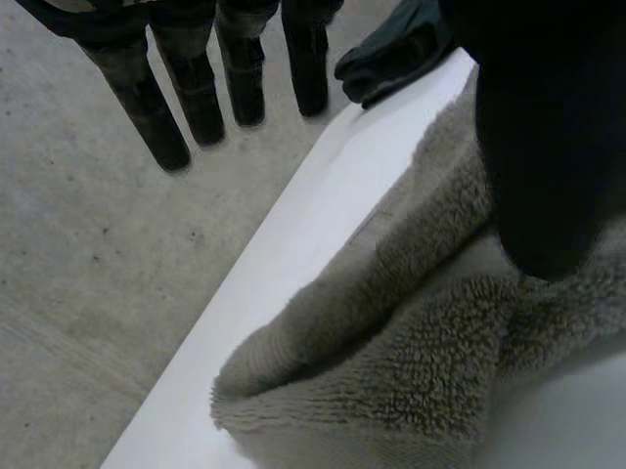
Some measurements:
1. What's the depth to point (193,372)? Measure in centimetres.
39 cm.
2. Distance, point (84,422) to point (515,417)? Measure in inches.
Straight line: 18 in.
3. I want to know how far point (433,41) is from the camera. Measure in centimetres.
I'd estimate 47 cm.
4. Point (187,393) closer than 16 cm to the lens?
No.
